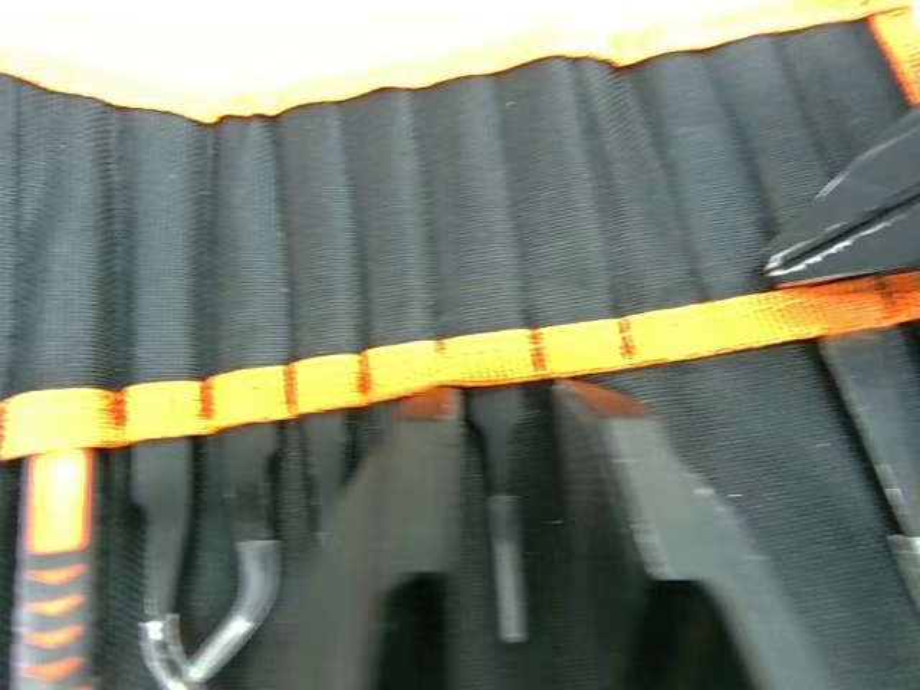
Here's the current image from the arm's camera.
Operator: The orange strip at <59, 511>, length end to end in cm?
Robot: approx. 1.7 cm
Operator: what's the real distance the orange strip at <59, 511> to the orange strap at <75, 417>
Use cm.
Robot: approx. 1.6 cm
